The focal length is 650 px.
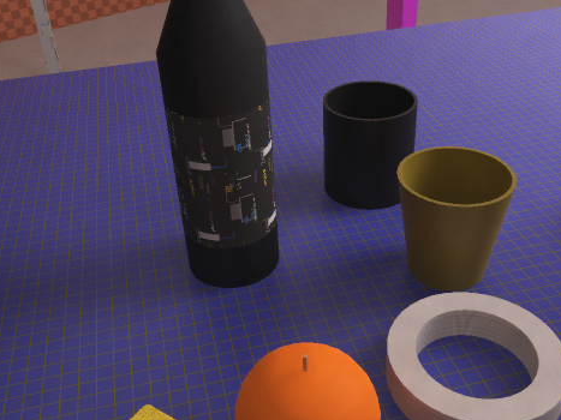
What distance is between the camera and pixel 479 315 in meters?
0.454

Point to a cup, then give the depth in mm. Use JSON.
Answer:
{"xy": [447, 229], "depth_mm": 463}

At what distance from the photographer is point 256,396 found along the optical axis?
34.9 cm

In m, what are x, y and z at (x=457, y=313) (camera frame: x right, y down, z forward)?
(0.122, 0.072, 0.456)

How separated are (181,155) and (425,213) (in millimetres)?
178

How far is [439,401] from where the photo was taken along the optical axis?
392 mm

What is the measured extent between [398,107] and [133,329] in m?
0.315

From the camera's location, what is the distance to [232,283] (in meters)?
0.518

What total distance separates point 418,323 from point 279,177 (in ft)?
0.840

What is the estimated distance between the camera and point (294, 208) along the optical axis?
1.999ft

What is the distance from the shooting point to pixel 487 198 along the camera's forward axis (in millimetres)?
511

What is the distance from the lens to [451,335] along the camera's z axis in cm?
46.7

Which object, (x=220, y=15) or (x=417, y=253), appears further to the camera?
(x=417, y=253)

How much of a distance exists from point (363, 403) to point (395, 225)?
0.840ft

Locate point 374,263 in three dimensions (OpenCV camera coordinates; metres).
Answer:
(0.077, 0.044, 0.538)

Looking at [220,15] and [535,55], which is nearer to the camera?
[220,15]

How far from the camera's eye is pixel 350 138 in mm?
565

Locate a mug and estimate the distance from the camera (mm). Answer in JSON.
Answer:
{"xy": [366, 142], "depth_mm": 562}
